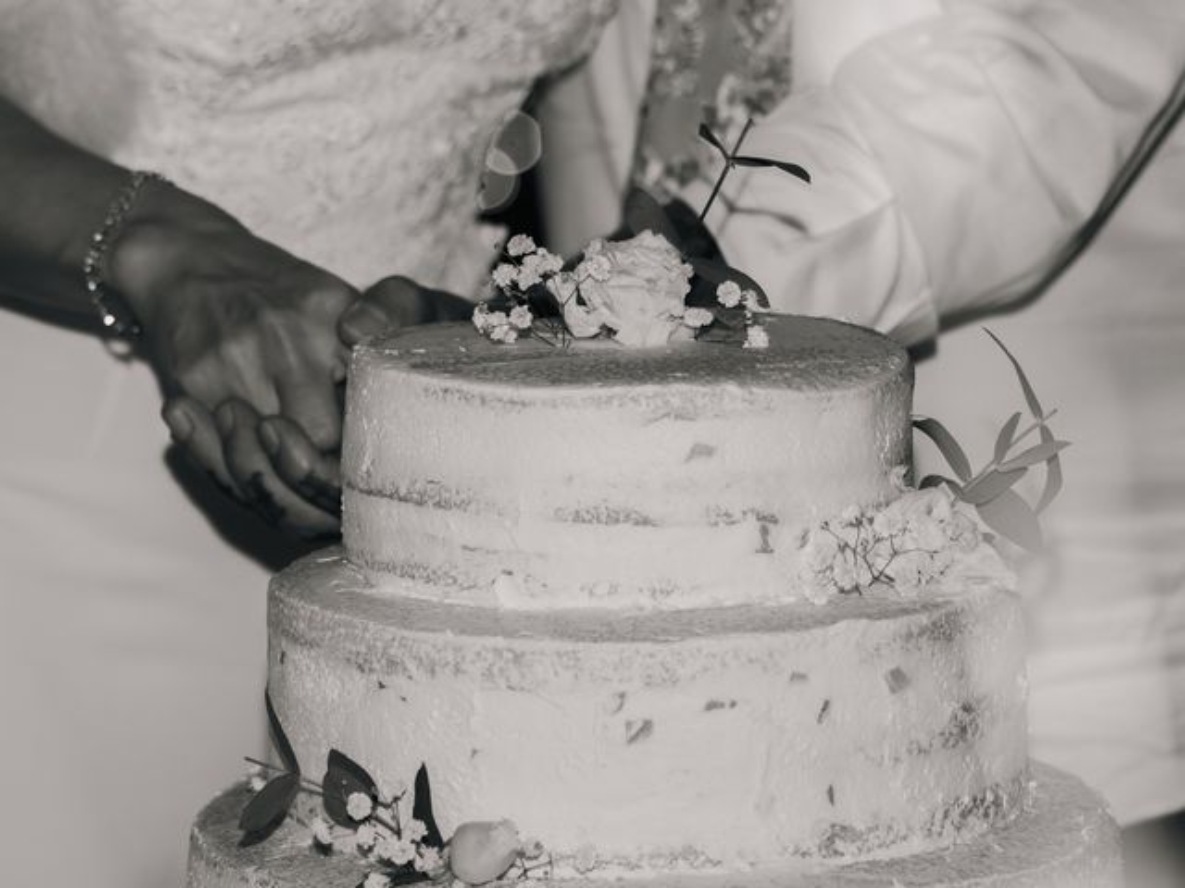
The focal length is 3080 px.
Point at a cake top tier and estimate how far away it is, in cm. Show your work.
Position in the image: (615, 461)
Edges: (343, 483), (904, 439)
Span in the image = √((904 - 343)² + (483 - 439)²) = 563 px
Physical span ≈ 16.5 cm
Depth = focal length × physical span / span in the image = 3080 × 16.5 / 563 = 90.3 cm
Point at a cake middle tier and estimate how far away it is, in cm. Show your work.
Position in the image: (663, 716)
Edges: (274, 689), (1024, 744)
Span in the image = √((1024 - 274)² + (744 - 689)²) = 752 px
Physical span ≈ 21.7 cm
Depth = focal length × physical span / span in the image = 3080 × 21.7 / 752 = 88.9 cm
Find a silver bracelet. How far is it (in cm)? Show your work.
Position in the image: (99, 256)
Edges: (104, 330), (134, 171)
Span in the image = √((134 - 104)² + (330 - 171)²) = 162 px
Physical span ≈ 5.8 cm
Depth = focal length × physical span / span in the image = 3080 × 5.8 / 162 = 110.3 cm
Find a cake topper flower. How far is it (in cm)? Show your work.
Position in the image: (632, 283)
Edges: (473, 317), (806, 180)
Span in the image = √((806 - 473)² + (317 - 180)²) = 360 px
Physical span ≈ 11.1 cm
Depth = focal length × physical span / span in the image = 3080 × 11.1 / 360 = 95.0 cm
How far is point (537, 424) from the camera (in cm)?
89.1
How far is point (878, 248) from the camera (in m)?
1.187
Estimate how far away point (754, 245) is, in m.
1.201
